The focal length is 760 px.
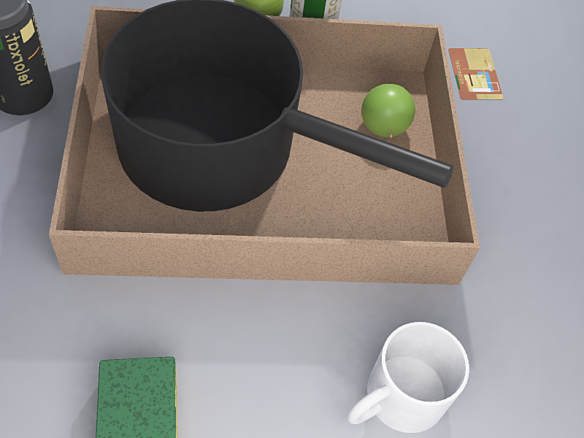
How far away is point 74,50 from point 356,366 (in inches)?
19.94

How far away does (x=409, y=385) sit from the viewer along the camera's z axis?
0.713 m

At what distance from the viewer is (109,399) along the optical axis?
0.650 m

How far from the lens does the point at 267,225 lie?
2.615 ft

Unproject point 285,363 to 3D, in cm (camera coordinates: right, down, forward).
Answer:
(-0.7, 13.7, 71.9)

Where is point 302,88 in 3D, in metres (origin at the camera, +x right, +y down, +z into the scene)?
(0.013, -0.155, 0.905)

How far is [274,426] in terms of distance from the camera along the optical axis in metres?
0.685

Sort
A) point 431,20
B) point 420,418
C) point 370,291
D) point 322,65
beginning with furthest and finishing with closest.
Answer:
point 431,20 > point 322,65 > point 370,291 > point 420,418

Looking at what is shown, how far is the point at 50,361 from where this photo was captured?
700 millimetres

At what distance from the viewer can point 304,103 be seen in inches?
35.15

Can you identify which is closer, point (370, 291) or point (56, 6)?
point (370, 291)

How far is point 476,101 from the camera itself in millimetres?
922

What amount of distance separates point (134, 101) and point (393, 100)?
293mm

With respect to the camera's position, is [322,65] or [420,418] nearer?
[420,418]

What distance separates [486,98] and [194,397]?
0.505 meters

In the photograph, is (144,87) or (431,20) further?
(431,20)

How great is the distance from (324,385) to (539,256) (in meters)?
0.278

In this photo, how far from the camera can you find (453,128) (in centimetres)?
80.0

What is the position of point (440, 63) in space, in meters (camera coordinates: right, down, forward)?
(0.168, -0.177, 0.860)

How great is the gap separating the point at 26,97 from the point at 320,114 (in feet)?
1.073

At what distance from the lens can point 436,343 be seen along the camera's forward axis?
2.256 feet

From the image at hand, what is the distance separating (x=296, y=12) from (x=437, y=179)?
326 millimetres

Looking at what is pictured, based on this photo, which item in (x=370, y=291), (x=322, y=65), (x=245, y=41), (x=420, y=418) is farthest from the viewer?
(x=322, y=65)
